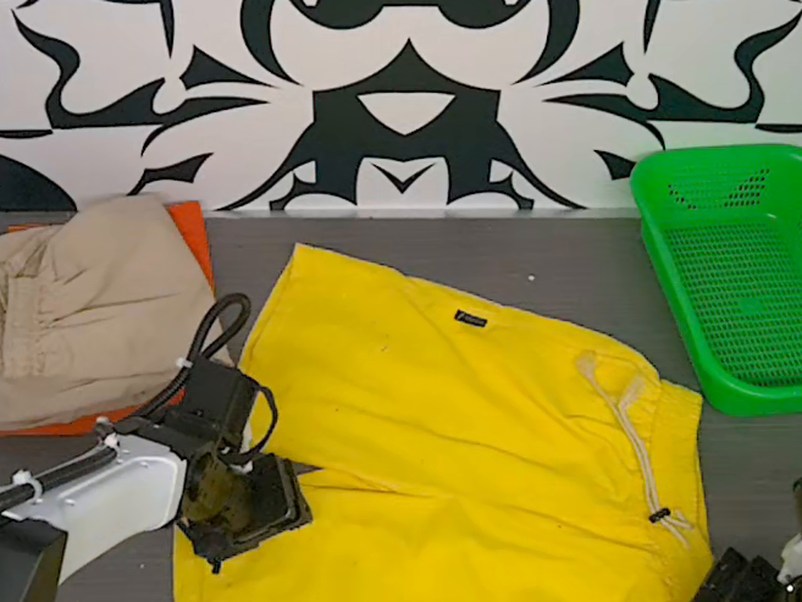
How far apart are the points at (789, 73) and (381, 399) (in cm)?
64.5
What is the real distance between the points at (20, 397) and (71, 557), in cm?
48.1
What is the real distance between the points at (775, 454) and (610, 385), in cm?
18.8
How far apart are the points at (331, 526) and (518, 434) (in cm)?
23.4
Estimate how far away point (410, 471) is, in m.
0.983
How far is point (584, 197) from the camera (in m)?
1.285
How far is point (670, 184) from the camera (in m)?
1.213
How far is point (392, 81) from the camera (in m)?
1.123
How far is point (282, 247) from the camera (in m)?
1.210
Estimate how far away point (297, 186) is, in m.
1.255
